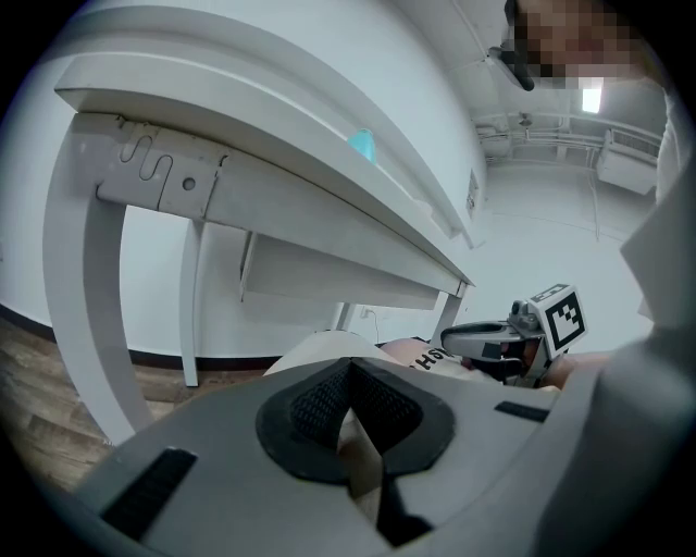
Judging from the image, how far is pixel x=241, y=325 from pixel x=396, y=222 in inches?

31.0 inches

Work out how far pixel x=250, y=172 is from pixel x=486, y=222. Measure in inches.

119.0 inches

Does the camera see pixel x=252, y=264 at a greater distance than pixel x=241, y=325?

no

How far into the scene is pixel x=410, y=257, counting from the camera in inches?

9.1 inches

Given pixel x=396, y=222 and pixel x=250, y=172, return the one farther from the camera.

pixel x=396, y=222

